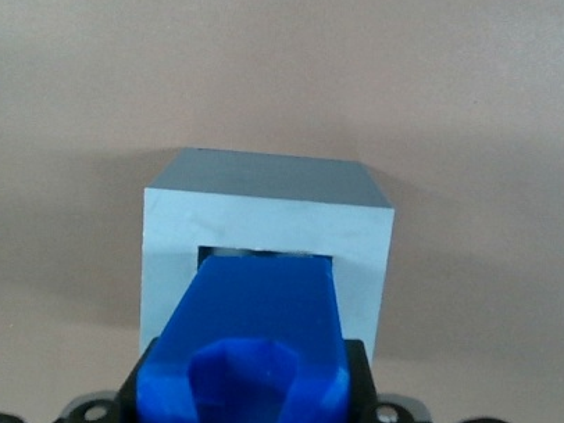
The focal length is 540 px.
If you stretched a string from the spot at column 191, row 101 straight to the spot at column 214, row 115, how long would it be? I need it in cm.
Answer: About 1.3 centimetres
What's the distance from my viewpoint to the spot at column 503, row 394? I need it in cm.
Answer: About 31.1 centimetres
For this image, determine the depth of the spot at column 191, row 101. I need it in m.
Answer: About 0.257 metres
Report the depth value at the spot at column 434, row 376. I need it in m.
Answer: About 0.306 metres
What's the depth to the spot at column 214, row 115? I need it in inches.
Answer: About 10.2 inches
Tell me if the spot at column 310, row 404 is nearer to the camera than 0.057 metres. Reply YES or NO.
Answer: NO
